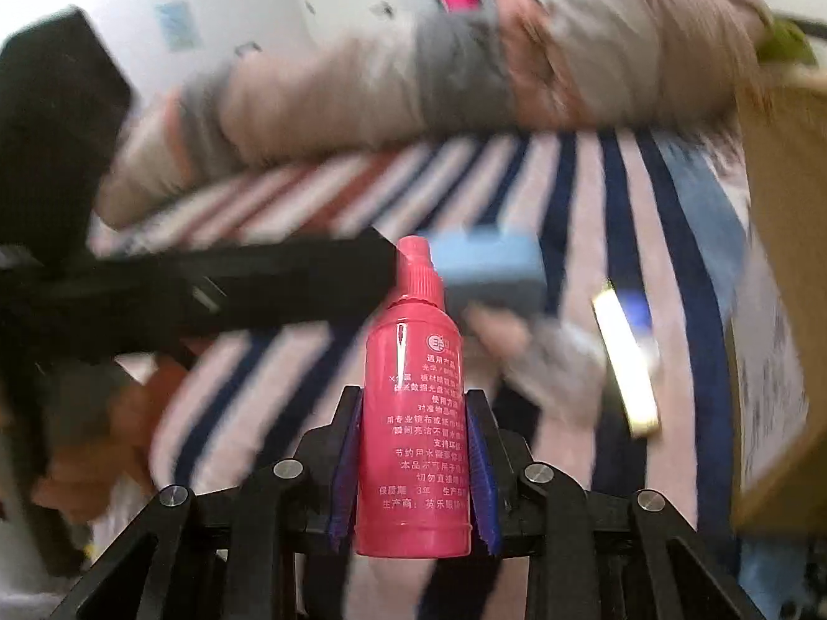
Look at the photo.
Question: Report x, y, z in millimeters for the pink bottle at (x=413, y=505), relative to the camera, with axes x forward, y left, z up.
Answer: (80, -1, -47)

